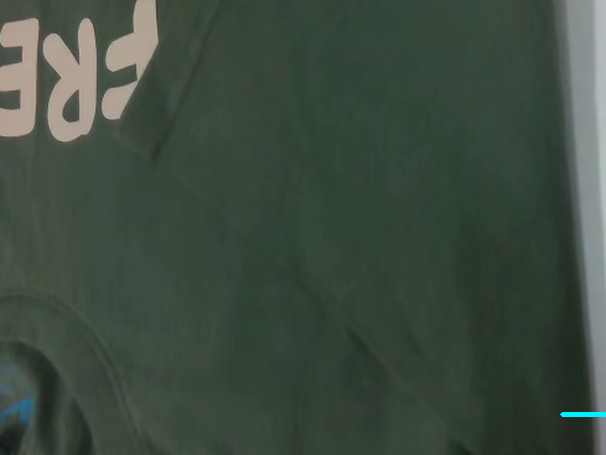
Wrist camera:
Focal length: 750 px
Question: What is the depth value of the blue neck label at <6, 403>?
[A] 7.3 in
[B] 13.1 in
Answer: B

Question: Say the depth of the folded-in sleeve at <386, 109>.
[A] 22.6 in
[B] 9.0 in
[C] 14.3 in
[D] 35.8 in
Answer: B

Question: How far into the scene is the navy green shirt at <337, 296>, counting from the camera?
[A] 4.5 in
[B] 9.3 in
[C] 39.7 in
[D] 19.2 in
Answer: B

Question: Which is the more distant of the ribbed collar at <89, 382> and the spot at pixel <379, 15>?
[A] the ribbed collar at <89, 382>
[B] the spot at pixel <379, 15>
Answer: A

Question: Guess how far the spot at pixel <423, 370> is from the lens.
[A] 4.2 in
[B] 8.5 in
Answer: B

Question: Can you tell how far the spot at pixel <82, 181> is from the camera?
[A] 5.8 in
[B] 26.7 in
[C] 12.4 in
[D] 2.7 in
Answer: C

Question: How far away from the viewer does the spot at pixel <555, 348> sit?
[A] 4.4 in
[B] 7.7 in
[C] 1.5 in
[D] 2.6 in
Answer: B

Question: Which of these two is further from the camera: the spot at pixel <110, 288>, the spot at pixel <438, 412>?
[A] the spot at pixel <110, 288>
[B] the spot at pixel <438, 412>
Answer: A

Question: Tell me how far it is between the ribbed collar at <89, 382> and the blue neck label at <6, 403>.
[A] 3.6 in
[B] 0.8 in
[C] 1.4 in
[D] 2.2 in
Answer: D

